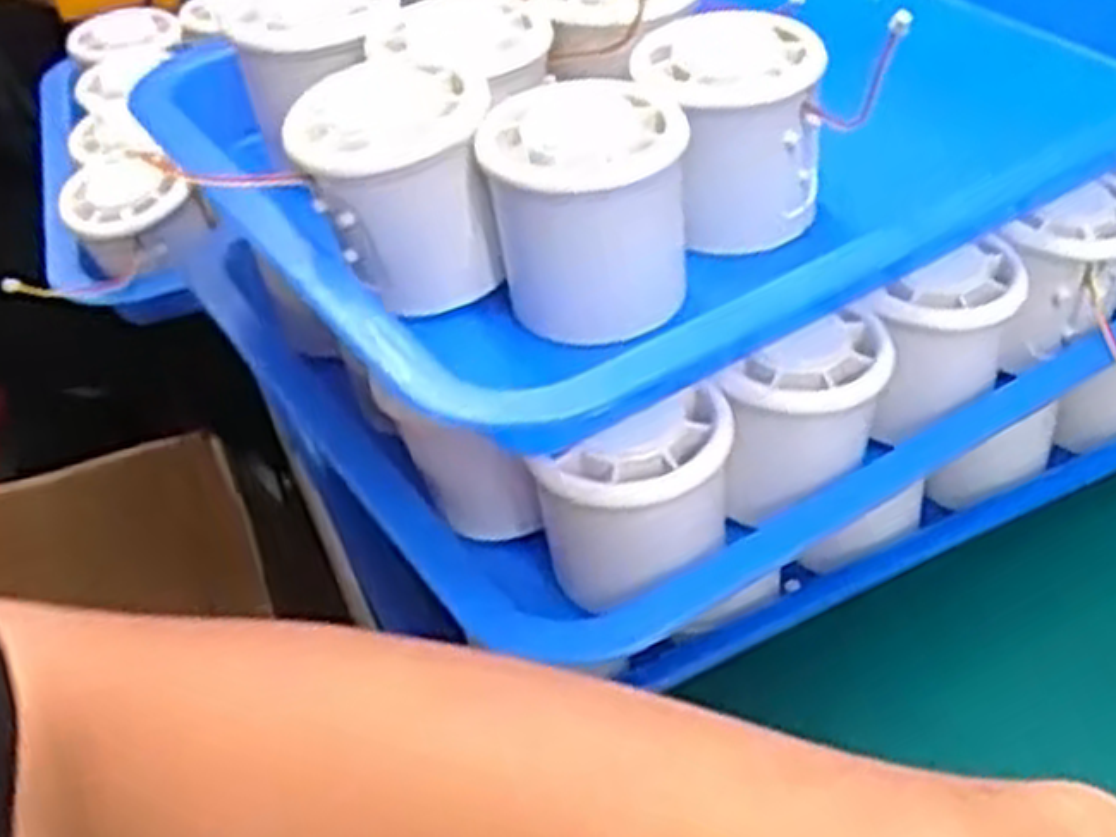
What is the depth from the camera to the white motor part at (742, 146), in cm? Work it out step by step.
Edge pixels: (728, 9), (728, 256)
Physical size across the line of sight ≈ 7.5 cm
Size in pixels = 256 − 9 = 247 px
Focal length ≈ 1360 px
Distance from the camera = focal length × physical size ÷ size in pixels = 1360 × 7.5 ÷ 247 = 41.3 cm
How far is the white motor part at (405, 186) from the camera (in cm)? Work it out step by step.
Edge pixels: (402, 57), (402, 318)
Physical size across the line of sight ≈ 7.6 cm
Size in pixels = 318 − 57 = 261 px
Distance from the camera = focal length × physical size ÷ size in pixels = 1360 × 7.6 ÷ 261 = 39.6 cm
